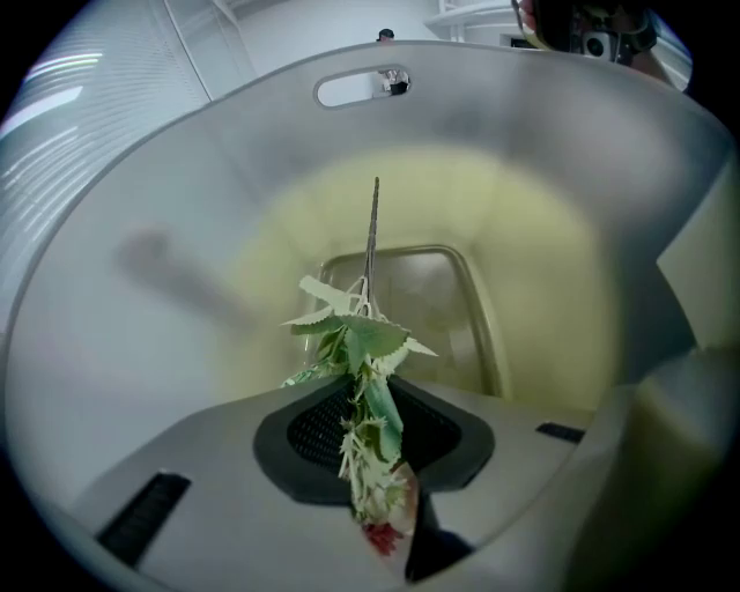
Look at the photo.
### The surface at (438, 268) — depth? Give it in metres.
0.302

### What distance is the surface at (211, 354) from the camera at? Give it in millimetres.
166

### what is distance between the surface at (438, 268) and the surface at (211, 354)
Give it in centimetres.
37.0

